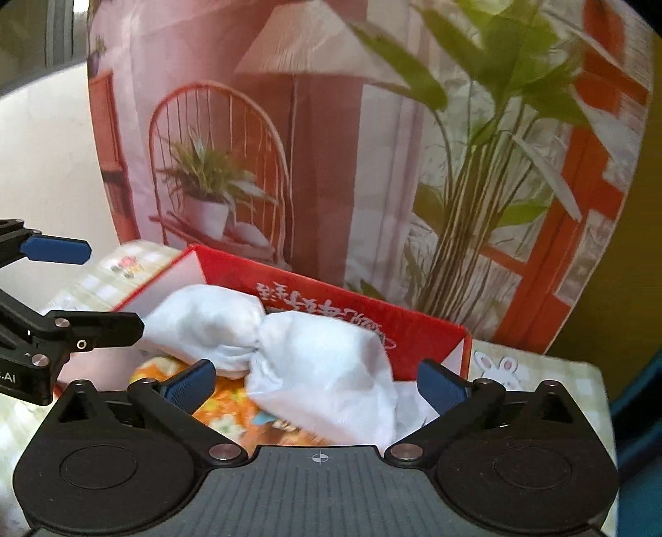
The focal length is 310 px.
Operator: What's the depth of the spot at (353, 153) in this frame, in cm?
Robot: It's roughly 42.2 centimeters from the lens.
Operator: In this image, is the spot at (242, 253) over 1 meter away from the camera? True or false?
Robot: false
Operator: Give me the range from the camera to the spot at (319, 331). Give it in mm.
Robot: Roughly 224 millimeters.
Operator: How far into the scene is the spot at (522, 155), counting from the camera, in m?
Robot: 0.304 meters from the camera.
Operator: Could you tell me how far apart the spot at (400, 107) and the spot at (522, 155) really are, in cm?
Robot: roughly 17.4 centimeters
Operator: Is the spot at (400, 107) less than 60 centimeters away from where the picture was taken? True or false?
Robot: true
